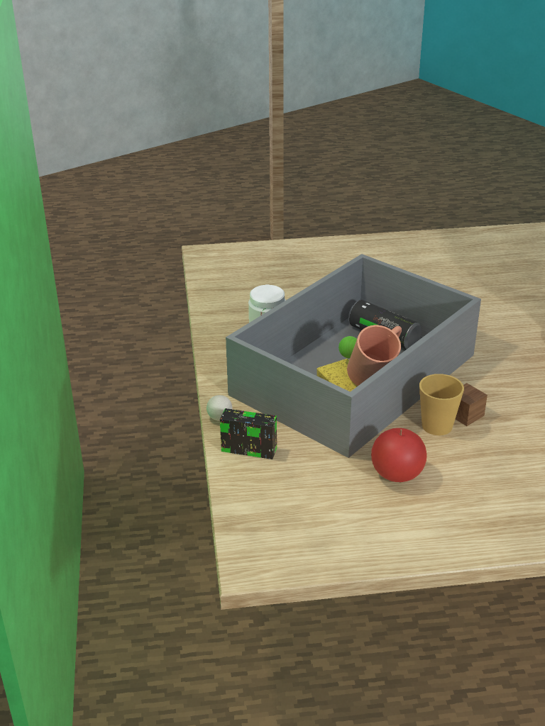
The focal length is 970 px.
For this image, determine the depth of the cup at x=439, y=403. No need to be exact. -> ~5 feet
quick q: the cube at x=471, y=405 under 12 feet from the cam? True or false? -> True
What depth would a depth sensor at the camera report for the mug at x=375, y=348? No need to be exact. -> ~5 feet
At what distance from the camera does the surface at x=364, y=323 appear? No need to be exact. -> ~6 feet
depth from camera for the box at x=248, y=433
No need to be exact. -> ~5 feet
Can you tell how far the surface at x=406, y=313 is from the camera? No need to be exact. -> ~6 feet
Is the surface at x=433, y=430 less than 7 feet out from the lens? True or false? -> True
